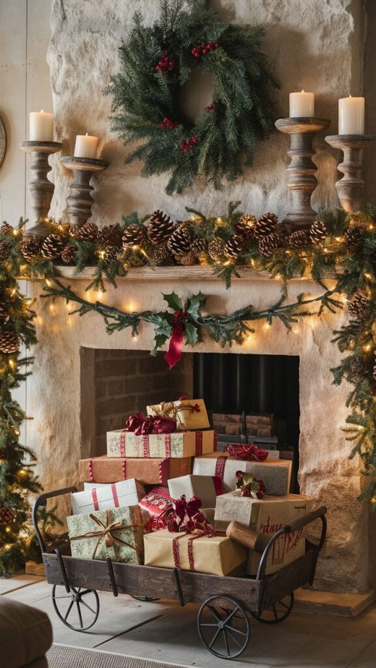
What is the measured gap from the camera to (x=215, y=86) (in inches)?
161

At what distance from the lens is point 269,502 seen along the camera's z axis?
349 centimetres

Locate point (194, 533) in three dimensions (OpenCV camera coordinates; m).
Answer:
(0.03, 0.81, 3.40)

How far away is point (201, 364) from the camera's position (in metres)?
5.18

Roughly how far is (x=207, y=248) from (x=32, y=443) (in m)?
1.56

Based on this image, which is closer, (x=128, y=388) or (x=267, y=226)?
(x=267, y=226)

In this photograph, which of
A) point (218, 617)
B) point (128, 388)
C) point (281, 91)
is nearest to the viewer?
point (218, 617)

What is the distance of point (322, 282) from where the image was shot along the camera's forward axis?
12.5ft

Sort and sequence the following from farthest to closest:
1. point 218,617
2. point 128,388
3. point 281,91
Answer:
point 128,388 → point 281,91 → point 218,617

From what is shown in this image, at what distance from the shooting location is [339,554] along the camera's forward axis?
12.9 feet

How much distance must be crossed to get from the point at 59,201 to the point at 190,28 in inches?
45.9

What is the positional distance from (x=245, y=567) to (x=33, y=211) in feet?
7.27

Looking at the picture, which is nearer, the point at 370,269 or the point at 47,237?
the point at 370,269

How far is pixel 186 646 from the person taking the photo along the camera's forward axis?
135 inches

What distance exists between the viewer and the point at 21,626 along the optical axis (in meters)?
2.21

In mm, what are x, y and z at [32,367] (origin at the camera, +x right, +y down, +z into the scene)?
(-864, 187, 4684)

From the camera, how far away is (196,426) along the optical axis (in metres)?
4.09

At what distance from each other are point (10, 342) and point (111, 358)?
697 mm

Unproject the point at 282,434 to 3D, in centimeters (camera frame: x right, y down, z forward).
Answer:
(55, 58, 485)

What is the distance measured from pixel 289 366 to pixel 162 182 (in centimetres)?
130

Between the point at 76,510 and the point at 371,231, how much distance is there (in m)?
1.84

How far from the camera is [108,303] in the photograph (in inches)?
173
